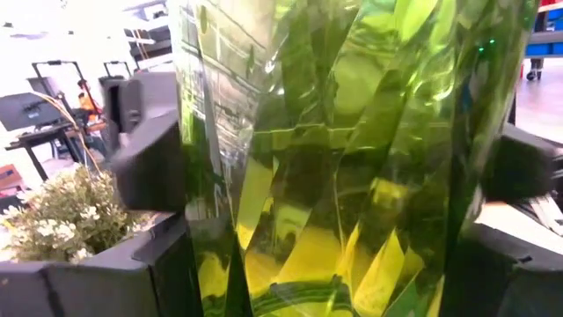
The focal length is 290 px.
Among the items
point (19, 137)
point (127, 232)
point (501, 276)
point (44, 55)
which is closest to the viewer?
point (501, 276)

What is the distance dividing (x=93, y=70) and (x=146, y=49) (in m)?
0.911

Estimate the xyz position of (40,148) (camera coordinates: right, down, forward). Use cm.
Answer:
(-325.5, -17.0, 377.7)

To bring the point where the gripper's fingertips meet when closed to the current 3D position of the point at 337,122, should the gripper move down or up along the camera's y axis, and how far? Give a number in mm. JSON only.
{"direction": "up", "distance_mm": 28}

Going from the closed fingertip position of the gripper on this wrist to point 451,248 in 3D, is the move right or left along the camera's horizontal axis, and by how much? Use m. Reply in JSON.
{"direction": "right", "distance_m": 0.033}

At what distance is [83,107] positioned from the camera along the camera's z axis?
4.042 metres

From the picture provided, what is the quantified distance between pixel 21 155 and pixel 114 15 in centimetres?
258.0

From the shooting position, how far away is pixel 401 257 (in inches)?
2.84

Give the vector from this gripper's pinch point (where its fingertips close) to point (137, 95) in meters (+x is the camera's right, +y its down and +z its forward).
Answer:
(-0.071, -0.046, 0.008)

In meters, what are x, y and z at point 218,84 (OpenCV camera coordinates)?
(-0.015, -0.018, 0.066)

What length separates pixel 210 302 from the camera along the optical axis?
77 millimetres

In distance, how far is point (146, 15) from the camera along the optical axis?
4830 mm

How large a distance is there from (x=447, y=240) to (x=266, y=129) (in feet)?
0.178

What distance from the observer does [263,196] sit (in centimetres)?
6.9

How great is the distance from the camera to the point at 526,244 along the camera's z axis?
6.6 cm

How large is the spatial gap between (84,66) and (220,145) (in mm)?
5507

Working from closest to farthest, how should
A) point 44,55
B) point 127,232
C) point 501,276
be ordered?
point 501,276 → point 127,232 → point 44,55

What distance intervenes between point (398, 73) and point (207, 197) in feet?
0.177

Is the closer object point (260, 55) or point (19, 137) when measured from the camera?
point (260, 55)

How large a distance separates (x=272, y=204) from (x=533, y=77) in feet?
18.347

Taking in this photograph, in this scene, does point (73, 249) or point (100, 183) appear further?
point (100, 183)

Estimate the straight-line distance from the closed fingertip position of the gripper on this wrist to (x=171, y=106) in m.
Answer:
0.069

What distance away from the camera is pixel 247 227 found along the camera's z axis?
0.234 ft

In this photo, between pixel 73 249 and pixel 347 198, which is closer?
pixel 347 198

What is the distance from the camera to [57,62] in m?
4.179

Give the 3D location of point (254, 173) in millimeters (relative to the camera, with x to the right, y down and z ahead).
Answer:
(-7, 3, 69)

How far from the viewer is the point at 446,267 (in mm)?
74
